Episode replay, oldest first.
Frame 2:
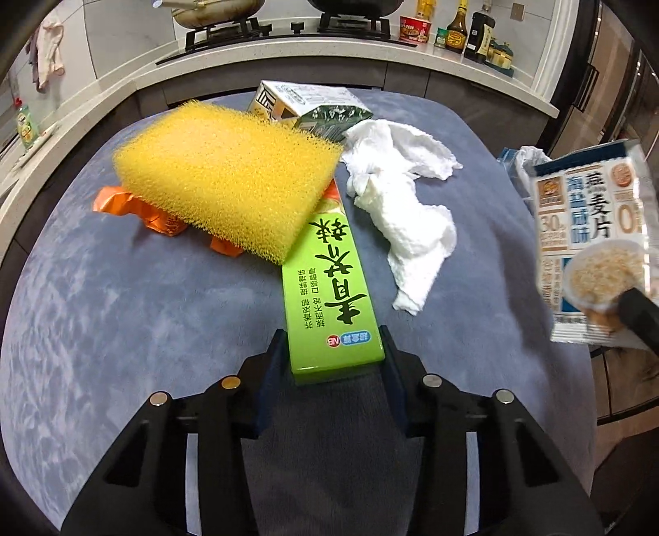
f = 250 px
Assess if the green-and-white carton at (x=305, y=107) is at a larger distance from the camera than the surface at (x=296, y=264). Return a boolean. true
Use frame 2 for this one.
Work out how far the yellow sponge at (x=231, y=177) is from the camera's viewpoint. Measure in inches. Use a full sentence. The yellow sponge at (x=231, y=177) lies at roughly 4 in from the camera.
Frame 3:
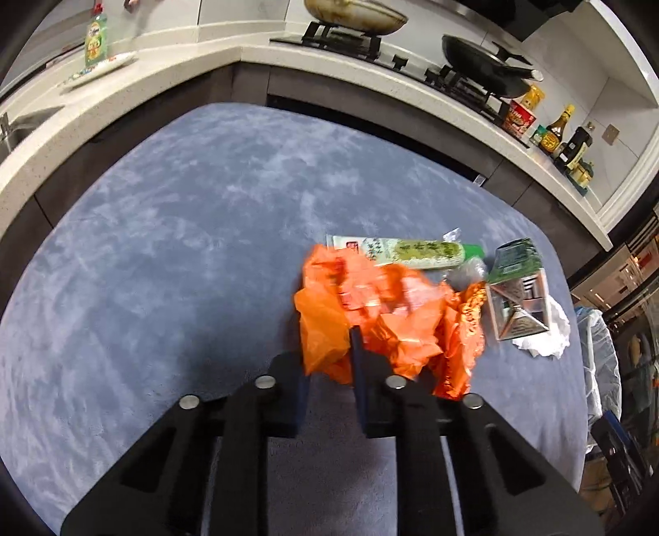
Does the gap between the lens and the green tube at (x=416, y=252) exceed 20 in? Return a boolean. false
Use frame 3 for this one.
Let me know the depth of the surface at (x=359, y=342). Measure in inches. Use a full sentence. By my estimate, the surface at (x=359, y=342) is 4 in from the camera.
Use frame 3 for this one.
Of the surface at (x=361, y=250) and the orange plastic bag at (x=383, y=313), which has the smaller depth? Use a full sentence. In the depth comparison of the surface at (x=361, y=250) and the orange plastic bag at (x=383, y=313), the closer one is the orange plastic bag at (x=383, y=313).
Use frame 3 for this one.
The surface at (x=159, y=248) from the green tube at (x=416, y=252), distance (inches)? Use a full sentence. The Euclidean distance from the surface at (x=159, y=248) to the green tube at (x=416, y=252) measures 8 in.
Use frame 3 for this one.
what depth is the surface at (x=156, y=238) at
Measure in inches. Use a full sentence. The photo places the surface at (x=156, y=238) at a depth of 7 in.
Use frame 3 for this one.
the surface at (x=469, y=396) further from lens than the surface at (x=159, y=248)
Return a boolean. false
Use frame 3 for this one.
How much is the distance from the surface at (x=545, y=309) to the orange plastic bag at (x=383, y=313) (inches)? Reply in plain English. Straight-line distance, the surface at (x=545, y=309) to the orange plastic bag at (x=383, y=313): 4 in.
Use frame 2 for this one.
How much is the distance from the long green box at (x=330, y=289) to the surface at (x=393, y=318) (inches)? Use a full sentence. The surface at (x=393, y=318) lies at a distance from the long green box at (x=330, y=289) of about 2 in.
